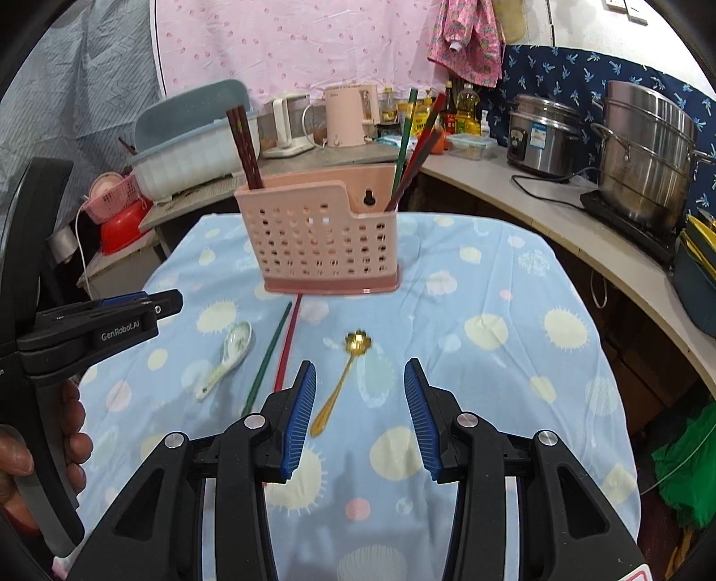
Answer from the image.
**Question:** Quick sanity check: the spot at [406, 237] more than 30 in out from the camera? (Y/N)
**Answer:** N

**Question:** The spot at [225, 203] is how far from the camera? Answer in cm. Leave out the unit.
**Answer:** 64.9

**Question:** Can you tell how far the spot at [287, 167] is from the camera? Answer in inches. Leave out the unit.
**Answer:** 27.6

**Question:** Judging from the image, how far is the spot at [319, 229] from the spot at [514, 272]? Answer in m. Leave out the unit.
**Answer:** 0.270

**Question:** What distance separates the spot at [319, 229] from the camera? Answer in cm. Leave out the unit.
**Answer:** 30.1

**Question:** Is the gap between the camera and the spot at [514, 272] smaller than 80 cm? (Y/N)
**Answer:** Y

